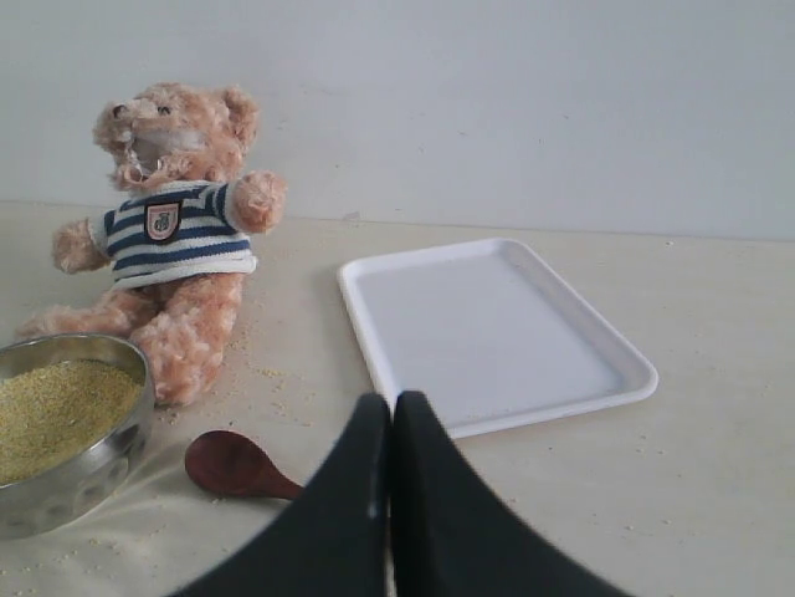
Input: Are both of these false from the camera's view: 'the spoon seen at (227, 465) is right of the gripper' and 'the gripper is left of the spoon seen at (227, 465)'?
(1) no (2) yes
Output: (2) yes
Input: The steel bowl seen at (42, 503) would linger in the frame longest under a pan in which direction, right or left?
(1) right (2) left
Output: (2) left
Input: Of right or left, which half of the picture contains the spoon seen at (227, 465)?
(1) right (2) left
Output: (2) left
